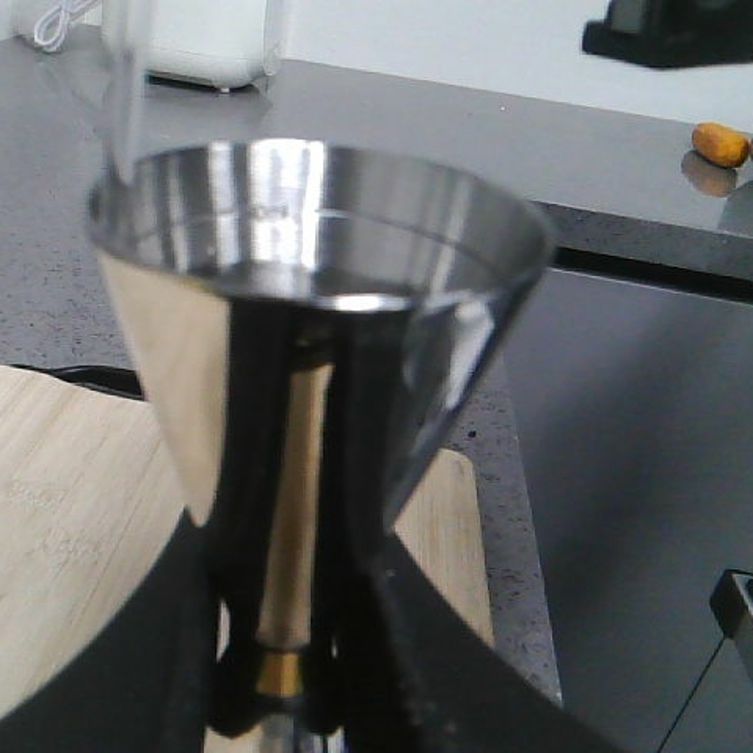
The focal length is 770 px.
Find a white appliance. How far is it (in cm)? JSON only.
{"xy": [210, 43], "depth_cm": 90.2}
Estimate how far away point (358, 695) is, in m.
0.07
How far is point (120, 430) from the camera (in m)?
0.29
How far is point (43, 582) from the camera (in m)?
0.22
